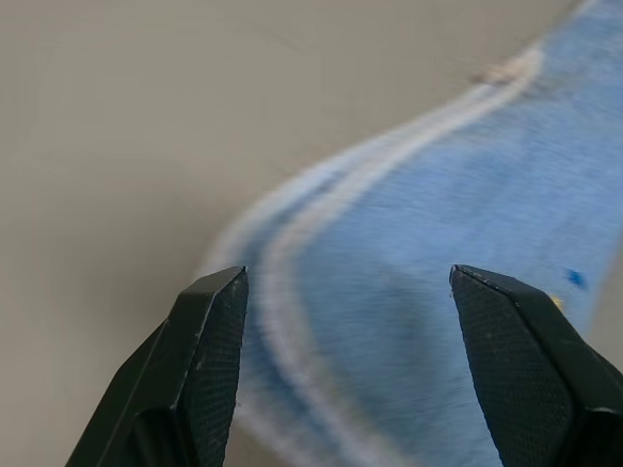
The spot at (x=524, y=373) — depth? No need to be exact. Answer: Depth: 7 centimetres.
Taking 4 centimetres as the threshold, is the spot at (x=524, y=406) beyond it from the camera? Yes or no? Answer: Yes.
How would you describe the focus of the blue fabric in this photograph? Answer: Blurry and out of focus
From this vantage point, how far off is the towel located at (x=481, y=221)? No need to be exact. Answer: That's 15 centimetres.
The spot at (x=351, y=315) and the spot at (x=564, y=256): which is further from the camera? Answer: The spot at (x=564, y=256) sits farther back.
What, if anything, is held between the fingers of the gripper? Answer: Nothing appears to be held
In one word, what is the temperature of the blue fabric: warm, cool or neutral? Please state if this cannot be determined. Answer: Indeterminable
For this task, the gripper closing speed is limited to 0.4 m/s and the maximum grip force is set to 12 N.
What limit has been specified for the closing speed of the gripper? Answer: 0.4 m/s
